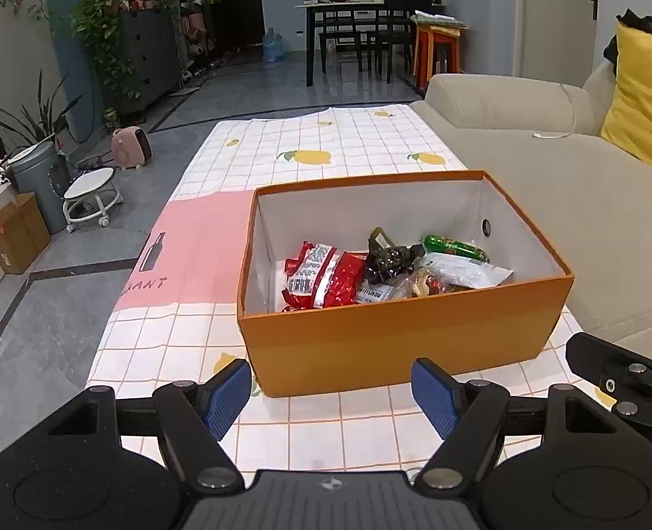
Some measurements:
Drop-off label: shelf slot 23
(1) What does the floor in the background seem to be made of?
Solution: The floor seems to be made of grey tiles with dark strips between them.
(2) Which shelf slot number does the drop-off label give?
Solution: The drop-off label gives shelf slot 23.
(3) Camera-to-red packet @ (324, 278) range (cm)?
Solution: 39.9 centimeters
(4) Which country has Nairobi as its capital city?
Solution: Nairobi is the capital city of Kenya.
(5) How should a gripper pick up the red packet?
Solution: Gently, without crushing or tearing it.
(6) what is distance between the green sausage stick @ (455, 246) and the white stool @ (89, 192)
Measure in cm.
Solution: 143.7 centimeters
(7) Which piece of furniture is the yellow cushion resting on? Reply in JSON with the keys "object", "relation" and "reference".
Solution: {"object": "yellow cushion", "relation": "on", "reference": "beige sofa"}
